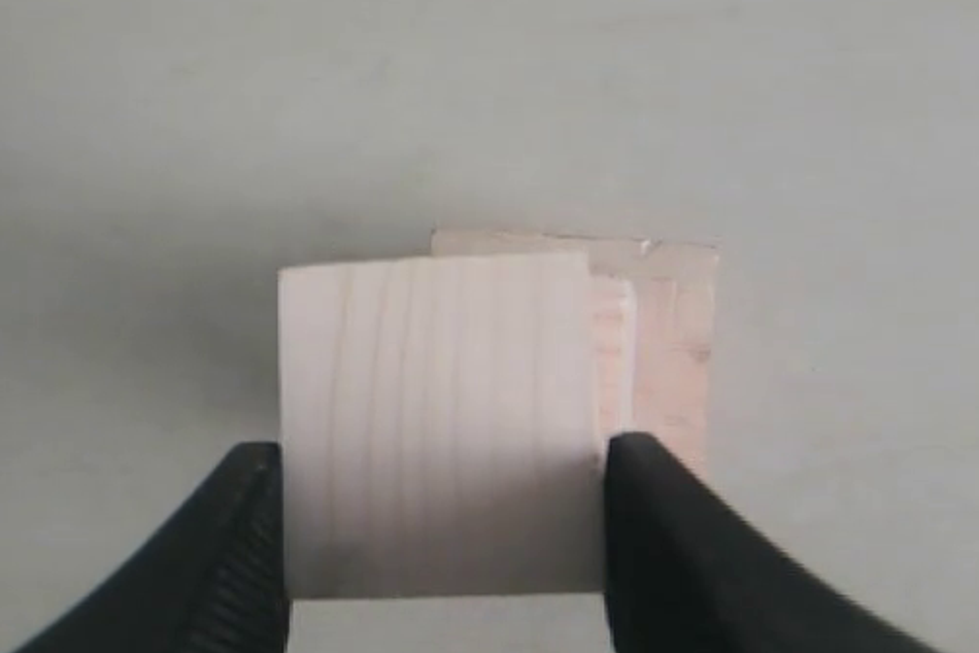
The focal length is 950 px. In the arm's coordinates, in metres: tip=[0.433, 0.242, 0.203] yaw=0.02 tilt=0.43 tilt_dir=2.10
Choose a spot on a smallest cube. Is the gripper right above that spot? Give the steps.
Smallest cube: at (432, 379)
Going straight down, the gripper lands at: (441, 512)
Offset right in the picture ≈ -0.001 m
Offset up in the picture ≈ 0.018 m
Picture right, in the arm's axes = (cos(yaw), sin(yaw)) = (cos(0.02), sin(0.02)) = (1.000, 0.020)
Picture up, in the arm's axes = (-sin(yaw), cos(yaw)) = (-0.020, 1.000)
Move = offset right · picture right + offset up · picture up = -0.001 · (1.000, 0.020) + 0.018 · (-0.020, 1.000) = (-0.001, 0.018) m
Target = tip + move = (0.433, 0.242) + (-0.001, 0.018) = (0.432, 0.260) m
Distance to move = √((-0.001)² + 0.018²) = 0.018 m
Lined up (within 0.02 m)? 0.018 < 0.02, so yes
